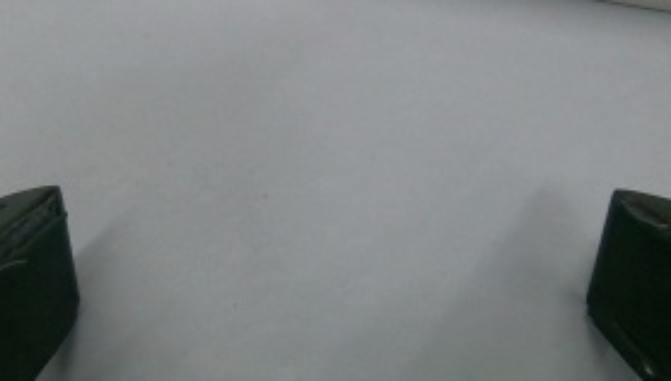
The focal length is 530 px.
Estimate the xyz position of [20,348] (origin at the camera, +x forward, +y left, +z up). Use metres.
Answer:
(0.067, 0.043, -0.021)

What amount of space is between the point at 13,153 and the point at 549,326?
11.0 centimetres

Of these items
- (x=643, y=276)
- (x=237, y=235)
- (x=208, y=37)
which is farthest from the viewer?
(x=208, y=37)

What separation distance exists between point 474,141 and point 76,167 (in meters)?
0.08

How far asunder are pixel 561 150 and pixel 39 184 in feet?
0.35

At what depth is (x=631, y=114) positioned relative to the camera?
0.393ft

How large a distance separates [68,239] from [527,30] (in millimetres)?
109

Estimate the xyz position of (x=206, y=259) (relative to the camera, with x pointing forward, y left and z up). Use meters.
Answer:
(0.097, 0.024, -0.013)

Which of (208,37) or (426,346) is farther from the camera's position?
(208,37)

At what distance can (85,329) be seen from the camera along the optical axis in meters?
0.09

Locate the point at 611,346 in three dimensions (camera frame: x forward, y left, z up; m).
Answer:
(0.090, -0.046, -0.026)

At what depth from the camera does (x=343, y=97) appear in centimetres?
11.5

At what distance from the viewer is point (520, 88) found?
120 millimetres

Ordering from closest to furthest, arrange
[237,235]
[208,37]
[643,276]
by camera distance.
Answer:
[643,276]
[237,235]
[208,37]

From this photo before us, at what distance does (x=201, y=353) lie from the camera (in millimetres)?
90

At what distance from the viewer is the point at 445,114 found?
0.380ft

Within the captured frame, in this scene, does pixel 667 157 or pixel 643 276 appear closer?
pixel 643 276

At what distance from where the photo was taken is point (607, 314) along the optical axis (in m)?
0.09

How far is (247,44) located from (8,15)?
56mm

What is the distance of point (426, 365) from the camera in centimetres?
9.2

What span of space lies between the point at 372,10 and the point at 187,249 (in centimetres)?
7.1

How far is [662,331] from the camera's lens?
7.5cm

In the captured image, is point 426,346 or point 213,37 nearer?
point 426,346
